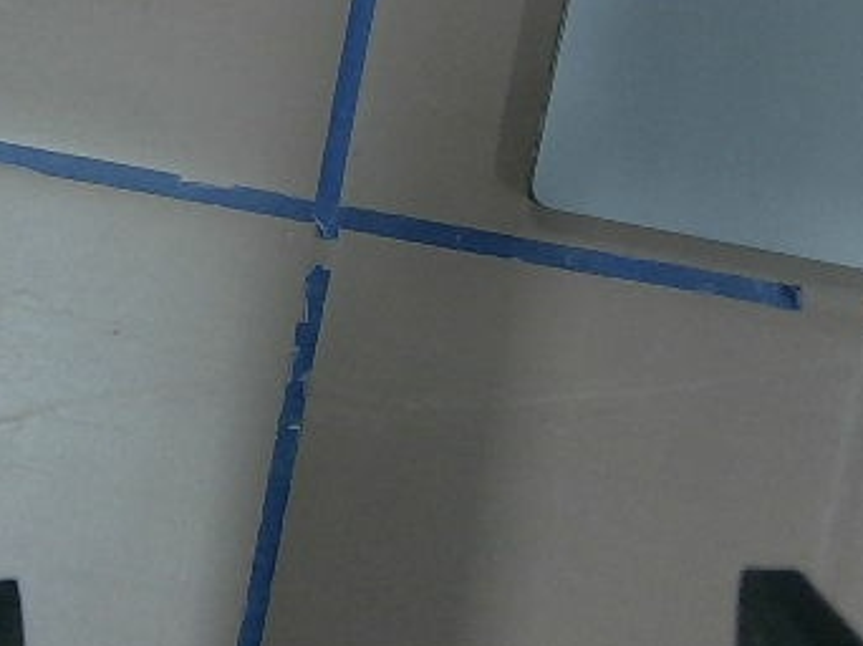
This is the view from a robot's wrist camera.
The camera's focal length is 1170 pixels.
(1) is the notebook more right than the gripper fingers
Solution: Yep
(2) Robot, how far forward along the gripper's axis is the notebook from your fingertips, in cm? A rough figure will do. Spell it out.
Solution: Thirty-four centimetres
